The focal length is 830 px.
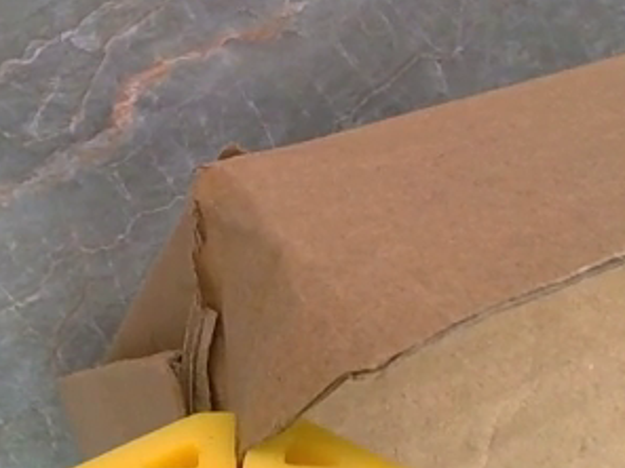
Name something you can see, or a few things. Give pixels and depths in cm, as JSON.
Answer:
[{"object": "box", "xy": [573, 213], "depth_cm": 10.5}]

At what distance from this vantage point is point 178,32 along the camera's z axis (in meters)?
0.29

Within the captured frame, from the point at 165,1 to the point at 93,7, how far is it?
0.03 m

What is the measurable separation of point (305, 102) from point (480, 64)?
0.265ft

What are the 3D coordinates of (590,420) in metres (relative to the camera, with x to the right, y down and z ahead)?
(0.045, 0.030, 0.144)

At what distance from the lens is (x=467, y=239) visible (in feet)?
0.32

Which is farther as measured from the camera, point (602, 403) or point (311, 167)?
point (602, 403)

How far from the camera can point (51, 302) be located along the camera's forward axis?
0.846ft

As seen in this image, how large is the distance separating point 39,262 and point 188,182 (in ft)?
0.19

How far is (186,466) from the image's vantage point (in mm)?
83

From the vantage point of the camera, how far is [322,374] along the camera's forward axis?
7.9cm

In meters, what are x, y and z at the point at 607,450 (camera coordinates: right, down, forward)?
(0.048, 0.035, 0.146)

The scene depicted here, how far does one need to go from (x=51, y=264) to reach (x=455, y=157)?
0.18 metres

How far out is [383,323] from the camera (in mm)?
82

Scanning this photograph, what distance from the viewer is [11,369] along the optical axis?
0.25m

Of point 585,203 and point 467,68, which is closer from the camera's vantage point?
point 585,203

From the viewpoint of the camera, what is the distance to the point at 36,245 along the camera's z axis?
25.9 cm

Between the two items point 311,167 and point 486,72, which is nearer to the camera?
point 311,167
